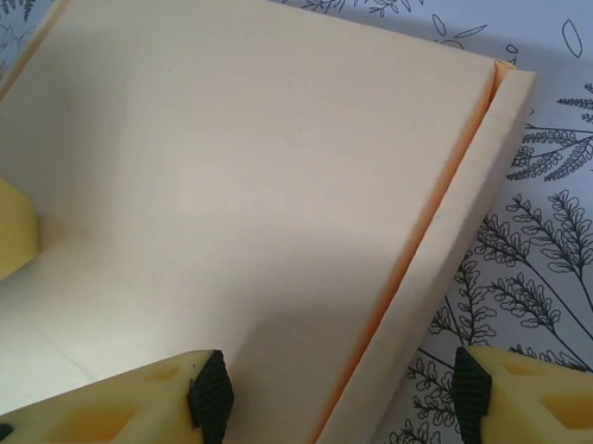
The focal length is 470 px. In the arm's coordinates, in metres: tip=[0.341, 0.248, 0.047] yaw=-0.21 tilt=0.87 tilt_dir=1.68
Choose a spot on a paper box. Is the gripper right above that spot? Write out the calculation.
Paper box: pixel (262, 181)
Spot straight below the gripper: (340, 369)
Gap right in the picture ≈ -0.016 m
Gap up in the picture ≈ 0.042 m
Picture right, in the arm's axes = (cos(yaw), sin(yaw)) = (cos(-0.21), sin(-0.21)) = (0.978, -0.208)
Picture up, in the arm's axes = (-sin(yaw), cos(yaw)) = (0.208, 0.978)
Move = gap right * picture right + gap up * picture up = -0.016 * (0.978, -0.208) + 0.042 * (0.208, 0.978) = (-0.007, 0.044) m
New position = tip + move = (0.341, 0.248) + (-0.007, 0.044) = (0.334, 0.292) m
Length of the move = sqrt((-0.007)^2 + 0.044^2) = 0.045 m
Lined up (within 0.02 m)? 0.045 >= 0.02, so no
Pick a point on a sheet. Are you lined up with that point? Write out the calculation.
Sheet: pixel (584, 273)
Spot straight below the gripper: (340, 369)
Gap right in the picture ≈ 0.052 m
Gap up in the picture ≈ 0.021 m
Picture right, in the arm's axes = (cos(yaw), sin(yaw)) = (cos(-0.21), sin(-0.21)) = (0.978, -0.208)
Picture up, in the arm's axes = (-sin(yaw), cos(yaw)) = (0.208, 0.978)
Move = gap right * picture right + gap up * picture up = 0.052 * (0.978, -0.208) + 0.021 * (0.208, 0.978) = (0.055, 0.010) m
New position = tip + move = (0.341, 0.248) + (0.055, 0.010) = (0.396, 0.258) m
Length of the move = sqrt(0.055^2 + 0.010^2) = 0.056 m
Lined up (within 0.02 m)? 0.056 >= 0.02, so no
